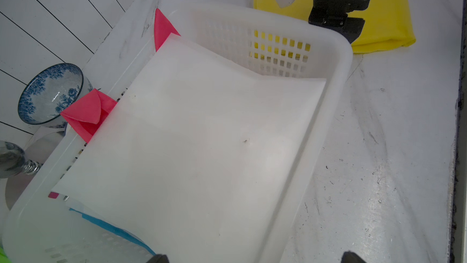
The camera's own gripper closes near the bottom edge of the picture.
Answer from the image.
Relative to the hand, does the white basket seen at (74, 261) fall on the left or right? To line up with the white basket, the gripper must shift left.
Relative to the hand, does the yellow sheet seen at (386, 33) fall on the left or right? To line up with the yellow sheet, the gripper must shift right.
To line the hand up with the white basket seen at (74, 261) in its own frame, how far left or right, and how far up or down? To center the white basket seen at (74, 261) on the tool axis, the gripper moves 17.3 cm left and 8.1 cm down.
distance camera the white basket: The depth of the white basket is 18.0 cm.
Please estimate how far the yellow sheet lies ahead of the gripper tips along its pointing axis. The fingertips would draw even with the yellow sheet after a forward move of 28.9 cm.
